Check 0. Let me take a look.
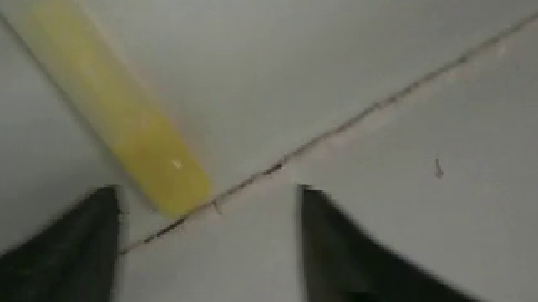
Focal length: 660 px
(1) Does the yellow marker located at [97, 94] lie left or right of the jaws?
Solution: Pretty sure it's left.
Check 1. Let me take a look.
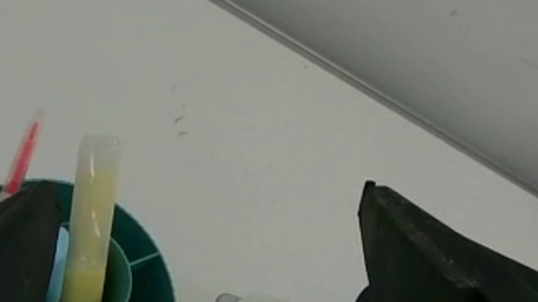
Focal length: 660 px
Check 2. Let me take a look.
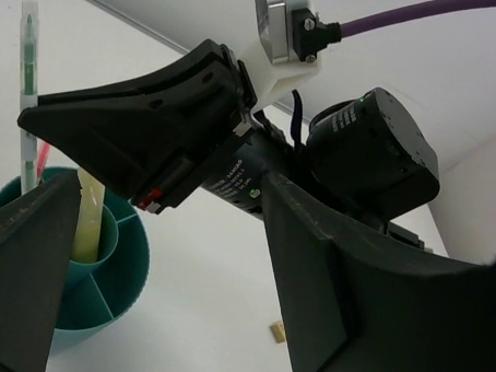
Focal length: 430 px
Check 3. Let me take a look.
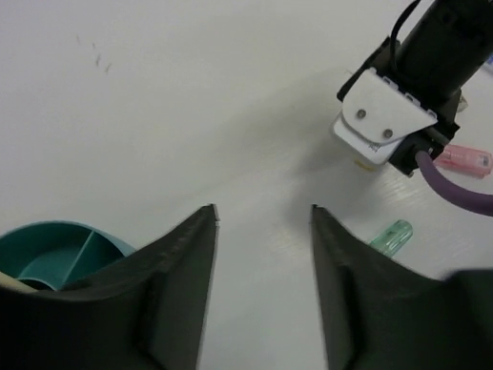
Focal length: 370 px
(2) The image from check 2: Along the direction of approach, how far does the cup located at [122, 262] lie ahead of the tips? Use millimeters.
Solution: Approximately 86 mm.
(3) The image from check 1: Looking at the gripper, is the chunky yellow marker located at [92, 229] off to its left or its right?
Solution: Left, judging by the image.
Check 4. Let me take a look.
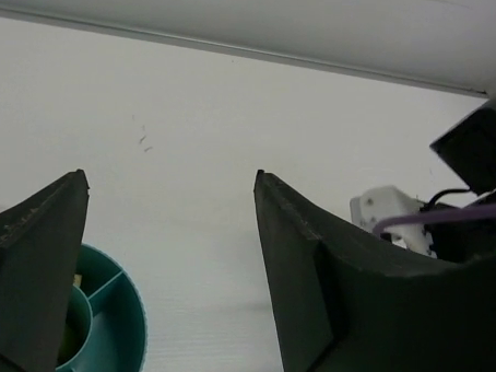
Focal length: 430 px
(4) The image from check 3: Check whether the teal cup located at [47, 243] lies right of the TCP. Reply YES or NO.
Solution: NO
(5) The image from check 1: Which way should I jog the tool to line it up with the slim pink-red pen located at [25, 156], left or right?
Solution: The answer is left.
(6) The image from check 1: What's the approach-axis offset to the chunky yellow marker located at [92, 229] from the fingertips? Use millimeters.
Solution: 104 mm along the approach axis.
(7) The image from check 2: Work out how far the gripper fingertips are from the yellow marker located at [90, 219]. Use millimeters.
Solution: 227 mm in a straight line.
